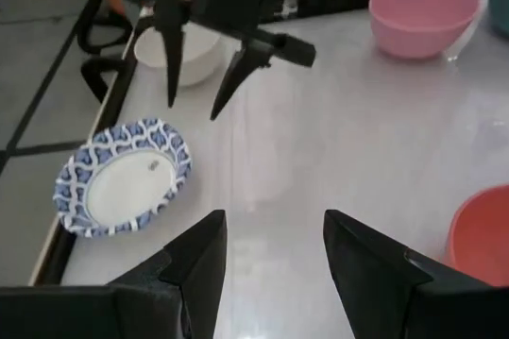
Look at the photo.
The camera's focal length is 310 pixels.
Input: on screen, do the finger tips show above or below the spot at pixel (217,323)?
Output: above
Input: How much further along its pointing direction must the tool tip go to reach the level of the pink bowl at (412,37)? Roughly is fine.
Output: ~0.38 m
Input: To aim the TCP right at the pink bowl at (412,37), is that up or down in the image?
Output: up
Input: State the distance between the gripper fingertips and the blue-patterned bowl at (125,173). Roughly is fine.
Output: ~0.39 m
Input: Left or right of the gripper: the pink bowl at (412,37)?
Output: right
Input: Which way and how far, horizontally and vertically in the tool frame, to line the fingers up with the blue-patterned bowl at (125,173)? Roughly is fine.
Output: 0.19 m left, 0.10 m down
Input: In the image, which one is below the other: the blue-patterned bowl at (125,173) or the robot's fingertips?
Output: the robot's fingertips
